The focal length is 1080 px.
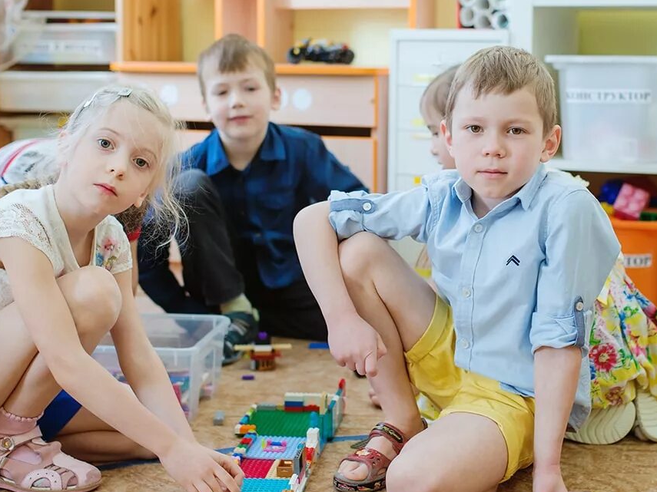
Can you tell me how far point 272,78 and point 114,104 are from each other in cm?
86

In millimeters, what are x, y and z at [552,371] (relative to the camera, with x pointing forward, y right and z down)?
(1286, 264, 148)

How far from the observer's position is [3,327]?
1310mm

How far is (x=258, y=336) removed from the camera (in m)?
2.13

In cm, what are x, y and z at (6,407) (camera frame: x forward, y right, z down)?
(136, -40, 20)

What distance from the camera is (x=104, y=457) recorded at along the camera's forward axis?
4.87ft

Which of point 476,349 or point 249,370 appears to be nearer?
point 476,349

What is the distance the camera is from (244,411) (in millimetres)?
1733

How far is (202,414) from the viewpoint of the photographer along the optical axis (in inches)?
67.7

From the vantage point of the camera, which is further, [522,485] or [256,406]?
[256,406]

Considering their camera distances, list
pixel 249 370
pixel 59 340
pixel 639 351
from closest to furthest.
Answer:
pixel 59 340, pixel 639 351, pixel 249 370

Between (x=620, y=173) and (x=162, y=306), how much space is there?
0.98 m

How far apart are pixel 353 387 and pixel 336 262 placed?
1.61ft

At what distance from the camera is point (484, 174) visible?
1.30 m

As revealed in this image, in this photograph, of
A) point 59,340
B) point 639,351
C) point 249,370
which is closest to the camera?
point 59,340

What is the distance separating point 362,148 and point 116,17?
789 millimetres

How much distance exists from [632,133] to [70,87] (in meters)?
1.49

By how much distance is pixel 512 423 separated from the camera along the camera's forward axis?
133 centimetres

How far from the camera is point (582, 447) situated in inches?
61.7

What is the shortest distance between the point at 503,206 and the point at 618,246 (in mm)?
149

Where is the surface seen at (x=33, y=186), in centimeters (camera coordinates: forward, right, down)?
(145, -40, -8)

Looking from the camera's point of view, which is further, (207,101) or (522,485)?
(207,101)

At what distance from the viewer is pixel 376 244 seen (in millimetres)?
1430
